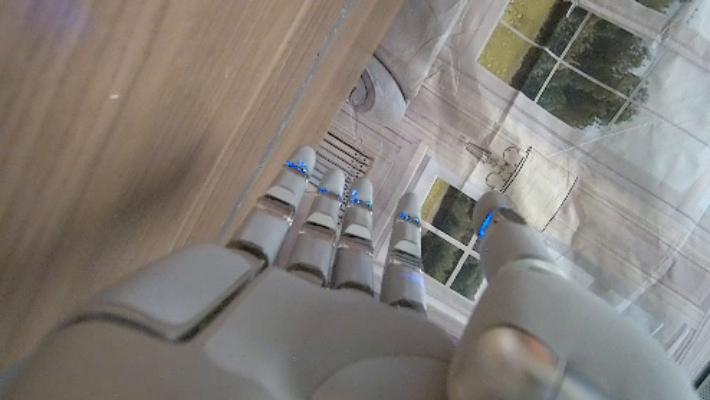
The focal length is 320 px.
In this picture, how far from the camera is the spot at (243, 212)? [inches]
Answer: 14.8 in
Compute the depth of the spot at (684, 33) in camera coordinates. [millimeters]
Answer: 496 mm
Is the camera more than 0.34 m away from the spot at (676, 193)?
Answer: Yes
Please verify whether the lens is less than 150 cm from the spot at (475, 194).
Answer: Yes
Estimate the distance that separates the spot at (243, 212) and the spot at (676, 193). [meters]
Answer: 0.700 m
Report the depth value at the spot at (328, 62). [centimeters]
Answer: 35.8 cm
